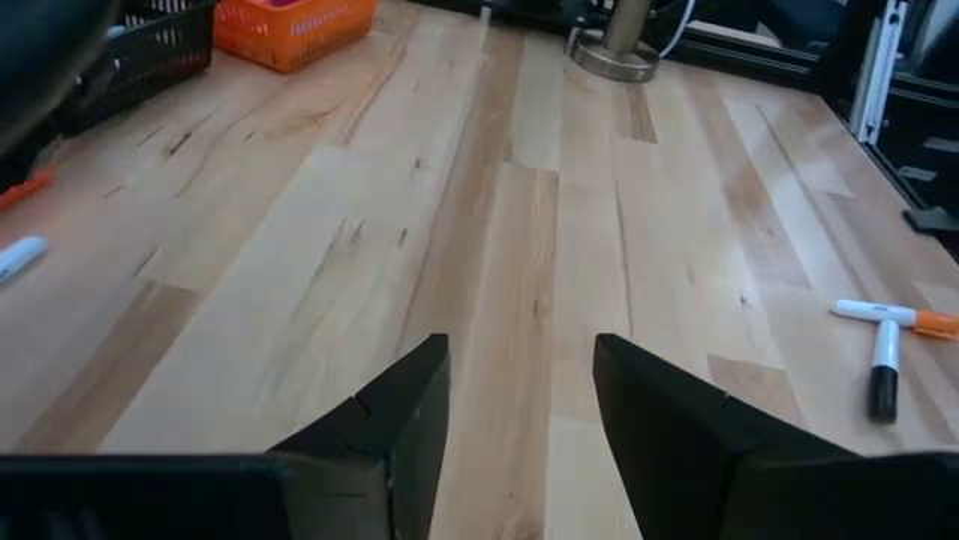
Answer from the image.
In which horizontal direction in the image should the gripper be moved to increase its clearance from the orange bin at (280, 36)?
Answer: right
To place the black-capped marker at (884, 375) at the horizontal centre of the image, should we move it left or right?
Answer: left
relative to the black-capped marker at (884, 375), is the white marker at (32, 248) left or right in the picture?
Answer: left
